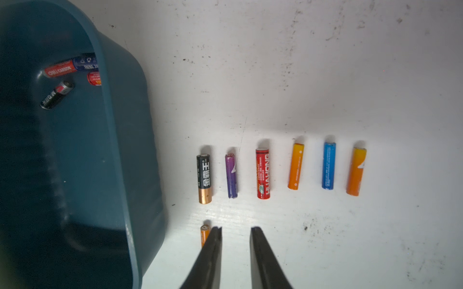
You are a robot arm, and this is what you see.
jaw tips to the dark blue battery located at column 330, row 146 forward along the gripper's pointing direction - 7.3 cm
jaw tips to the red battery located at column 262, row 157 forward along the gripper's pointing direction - 7.1 cm
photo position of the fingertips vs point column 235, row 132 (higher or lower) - Lower
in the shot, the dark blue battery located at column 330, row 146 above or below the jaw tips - Above
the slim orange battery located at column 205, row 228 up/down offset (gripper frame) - Down: 7.2 cm
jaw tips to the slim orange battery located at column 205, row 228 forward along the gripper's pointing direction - 6.0 cm
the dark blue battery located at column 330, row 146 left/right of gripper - Right
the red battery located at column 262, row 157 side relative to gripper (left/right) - Right
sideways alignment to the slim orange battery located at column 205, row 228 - Left: 3.1 cm
